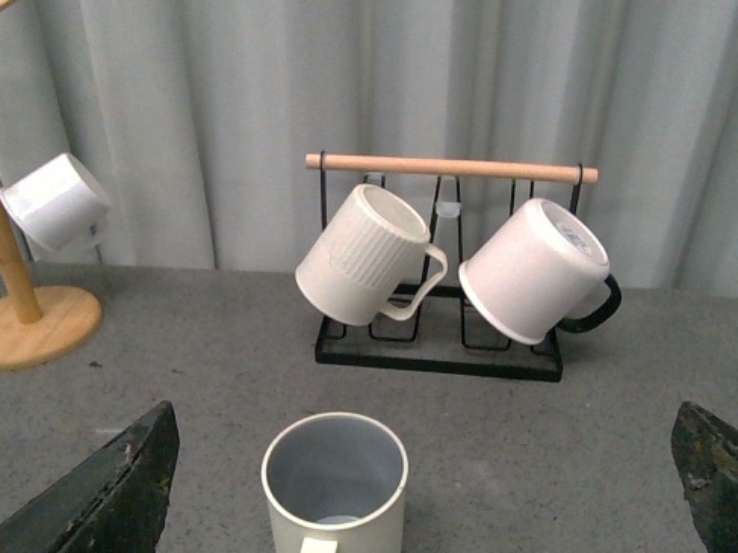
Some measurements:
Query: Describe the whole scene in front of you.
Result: Several pale mugs are arranged on a grey speckled surface in front of a light grey curtain. Two of them lean on a black wire rack with a wooden bar, another hangs from a wooden stand on the left, and one stands upright in the foreground. The dark fingers of my gripper show at the left and right edges.
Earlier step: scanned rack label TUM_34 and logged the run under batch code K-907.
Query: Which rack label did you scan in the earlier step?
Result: The rack label I scanned was TUM_34.
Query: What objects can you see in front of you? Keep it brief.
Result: Mugs, a black rack with a wooden bar, a wooden stand, a curtain
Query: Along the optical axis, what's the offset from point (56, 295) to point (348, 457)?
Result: Close to -26 cm.
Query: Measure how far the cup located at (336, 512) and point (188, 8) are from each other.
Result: About 48 cm, straight-line.
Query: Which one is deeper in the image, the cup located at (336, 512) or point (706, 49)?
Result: Point (706, 49), I'd say.
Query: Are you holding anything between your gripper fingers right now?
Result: No, my gripper fingers are apart and not holding anything.
